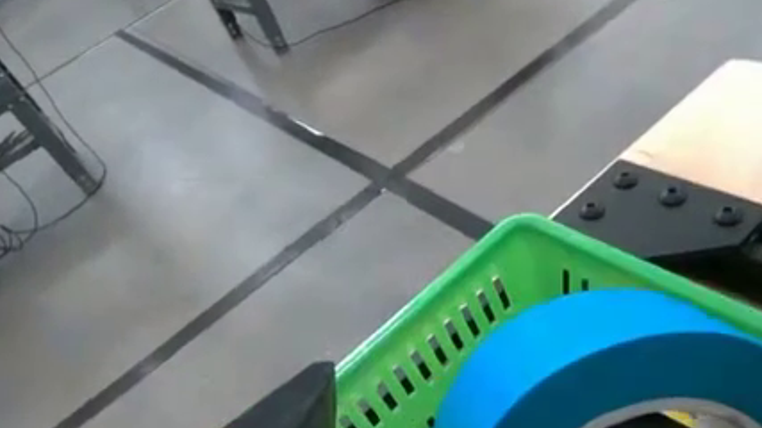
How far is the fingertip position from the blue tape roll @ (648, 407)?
1.6in
